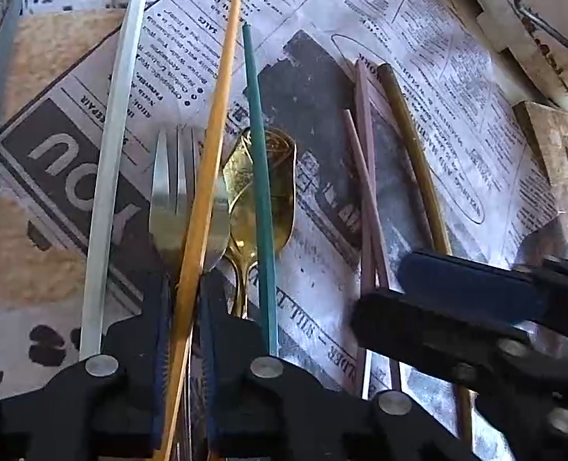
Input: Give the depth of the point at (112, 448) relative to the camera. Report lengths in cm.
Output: 6.6 cm
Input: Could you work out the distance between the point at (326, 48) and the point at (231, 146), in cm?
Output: 7.9 cm
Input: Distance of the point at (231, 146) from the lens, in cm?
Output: 14.7 cm
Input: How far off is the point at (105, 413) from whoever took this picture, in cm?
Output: 6.9 cm
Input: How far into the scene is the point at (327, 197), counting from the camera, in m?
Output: 0.166 m
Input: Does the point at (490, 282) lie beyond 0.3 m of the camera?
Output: nope
